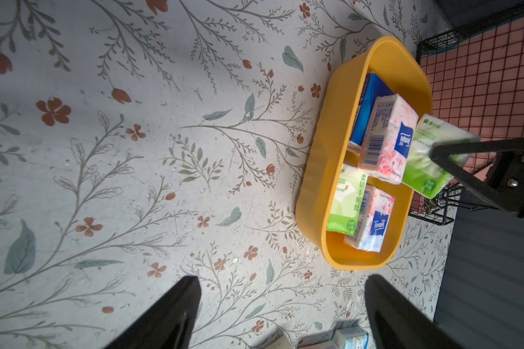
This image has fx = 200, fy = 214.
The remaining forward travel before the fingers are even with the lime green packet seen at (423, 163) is 13.4 cm.
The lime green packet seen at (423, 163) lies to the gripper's right.
